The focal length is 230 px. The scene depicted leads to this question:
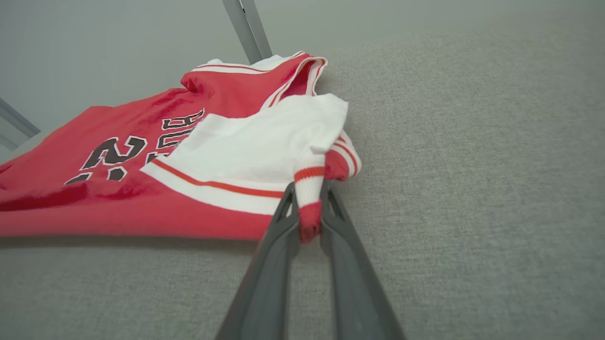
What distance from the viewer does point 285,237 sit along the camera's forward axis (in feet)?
0.24

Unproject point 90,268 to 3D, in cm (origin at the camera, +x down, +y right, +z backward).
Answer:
(7.2, -15.5, -16.4)

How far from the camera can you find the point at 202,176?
14.1 cm

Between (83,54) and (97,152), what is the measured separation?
69.4cm

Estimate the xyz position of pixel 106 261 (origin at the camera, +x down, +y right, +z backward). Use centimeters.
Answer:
(6.7, -14.3, -16.4)

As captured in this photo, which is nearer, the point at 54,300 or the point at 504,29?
the point at 54,300

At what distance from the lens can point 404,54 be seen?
0.26 meters

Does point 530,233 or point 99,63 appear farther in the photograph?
point 99,63

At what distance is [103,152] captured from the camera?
254 millimetres

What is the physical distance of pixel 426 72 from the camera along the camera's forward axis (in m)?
0.22

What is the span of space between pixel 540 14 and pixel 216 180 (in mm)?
402

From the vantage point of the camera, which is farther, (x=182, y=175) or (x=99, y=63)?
(x=99, y=63)

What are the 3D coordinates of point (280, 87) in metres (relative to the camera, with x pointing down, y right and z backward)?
(-0.083, -0.022, -0.237)

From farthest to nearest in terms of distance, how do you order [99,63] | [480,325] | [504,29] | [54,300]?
[99,63] > [504,29] > [54,300] > [480,325]

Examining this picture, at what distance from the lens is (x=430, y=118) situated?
0.17 m

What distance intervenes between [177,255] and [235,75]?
0.21 metres

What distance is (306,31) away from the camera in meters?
0.59

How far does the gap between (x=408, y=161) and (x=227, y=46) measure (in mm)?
657

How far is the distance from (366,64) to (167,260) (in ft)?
0.85

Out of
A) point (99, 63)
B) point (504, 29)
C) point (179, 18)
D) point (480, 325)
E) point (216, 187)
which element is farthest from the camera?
point (99, 63)

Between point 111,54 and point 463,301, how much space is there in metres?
0.96

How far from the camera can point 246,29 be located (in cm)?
61.0

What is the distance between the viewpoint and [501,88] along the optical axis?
7.08 inches
